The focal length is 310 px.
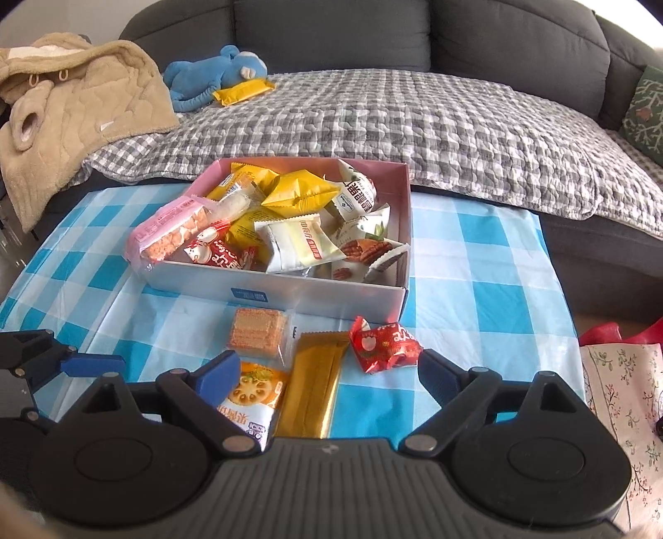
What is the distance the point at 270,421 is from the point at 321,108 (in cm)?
42.1

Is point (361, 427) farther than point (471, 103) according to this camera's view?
No

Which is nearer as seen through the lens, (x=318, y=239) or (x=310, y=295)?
(x=310, y=295)

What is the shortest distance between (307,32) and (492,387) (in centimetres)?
90.7

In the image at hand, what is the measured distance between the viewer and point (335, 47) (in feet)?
2.129

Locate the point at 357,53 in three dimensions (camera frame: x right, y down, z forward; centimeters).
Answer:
(7.7, -60.8, 65.2)

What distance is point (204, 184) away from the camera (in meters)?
0.354

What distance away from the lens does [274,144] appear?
1.313 ft

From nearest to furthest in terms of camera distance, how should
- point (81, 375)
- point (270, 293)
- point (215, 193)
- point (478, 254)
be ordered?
point (81, 375) < point (270, 293) < point (478, 254) < point (215, 193)

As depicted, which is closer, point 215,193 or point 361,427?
point 361,427

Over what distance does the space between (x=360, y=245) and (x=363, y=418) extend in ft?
0.428

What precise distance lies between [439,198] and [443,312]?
0.589 feet

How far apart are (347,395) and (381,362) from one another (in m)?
0.039

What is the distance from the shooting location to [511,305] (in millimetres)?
248

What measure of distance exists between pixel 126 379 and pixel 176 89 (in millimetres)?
726

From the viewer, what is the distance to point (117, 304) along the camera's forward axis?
0.281 metres

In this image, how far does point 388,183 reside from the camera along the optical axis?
1.172 ft

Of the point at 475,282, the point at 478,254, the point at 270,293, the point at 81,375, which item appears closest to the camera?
the point at 81,375

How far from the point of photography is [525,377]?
0.201 m

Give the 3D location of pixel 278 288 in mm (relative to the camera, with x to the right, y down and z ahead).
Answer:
(-39, 5, 237)

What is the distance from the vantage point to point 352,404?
20.4cm

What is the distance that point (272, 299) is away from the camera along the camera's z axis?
248 mm

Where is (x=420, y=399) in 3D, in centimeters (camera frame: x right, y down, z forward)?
(6.5, 8.3, 20.2)
